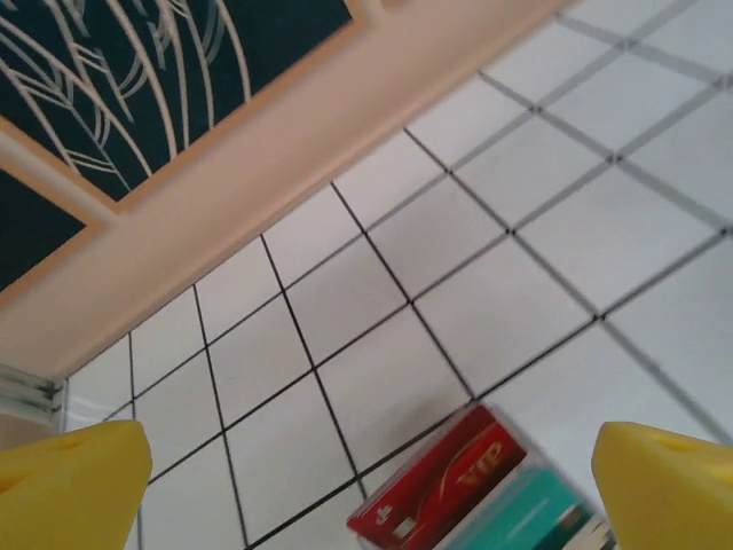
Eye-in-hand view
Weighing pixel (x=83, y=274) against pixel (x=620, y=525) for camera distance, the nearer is pixel (x=620, y=525).
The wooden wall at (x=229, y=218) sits 53.1 cm from the camera.
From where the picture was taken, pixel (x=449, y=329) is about 34.7 cm away.
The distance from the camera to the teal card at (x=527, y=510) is 21.6 cm.
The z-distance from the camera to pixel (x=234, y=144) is 47.9 cm.
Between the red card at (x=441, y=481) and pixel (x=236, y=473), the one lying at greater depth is pixel (x=236, y=473).
